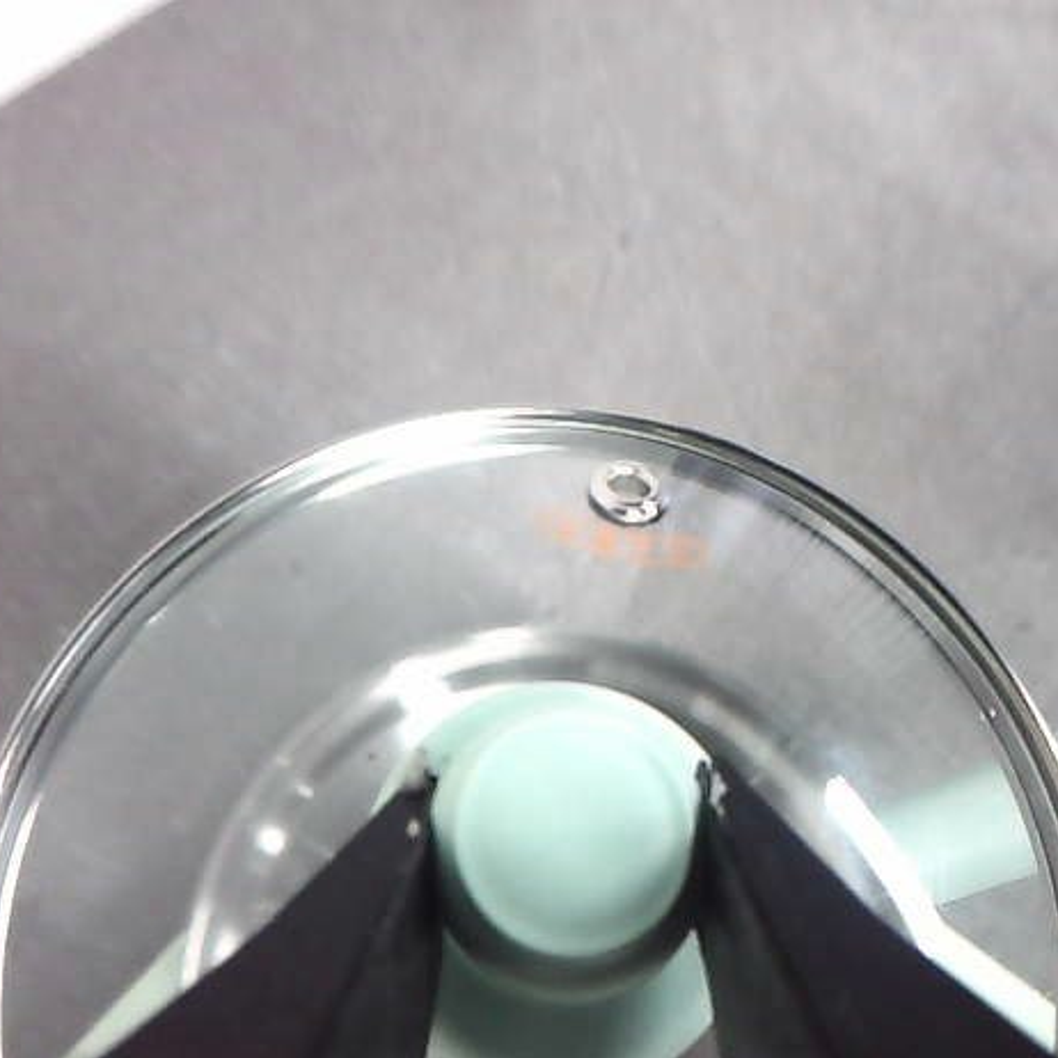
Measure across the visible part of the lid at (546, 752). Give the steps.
Real size ~ 15.4 cm
Endpoints: (6, 747), (1057, 758)
Size in the image = sqrt((1057 - 6)**2 + (758 - 747)**2) = 1051 px
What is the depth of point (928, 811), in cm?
22.3
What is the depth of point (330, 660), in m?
0.179
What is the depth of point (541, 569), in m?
0.183
